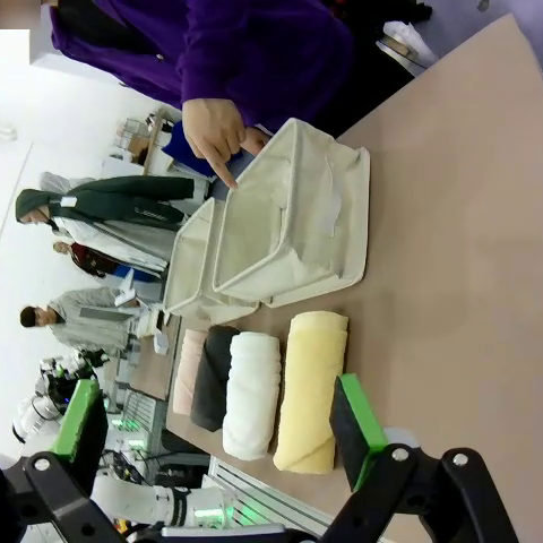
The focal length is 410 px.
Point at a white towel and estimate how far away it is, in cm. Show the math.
Location: (253, 378)
Edges: (245, 460), (258, 333)
Span in pixels = sqrt((258 - 245)^2 + (460 - 333)^2) = 128 px
Physical span ≈ 21.0 cm
Distance from the camera = focal length * physical span / span in pixels = 410 * 21.0 / 128 = 67.3 cm
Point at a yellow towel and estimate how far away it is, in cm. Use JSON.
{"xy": [317, 338], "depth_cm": 50.7}
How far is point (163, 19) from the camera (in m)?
0.694
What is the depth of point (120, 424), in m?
2.724
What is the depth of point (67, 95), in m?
4.473
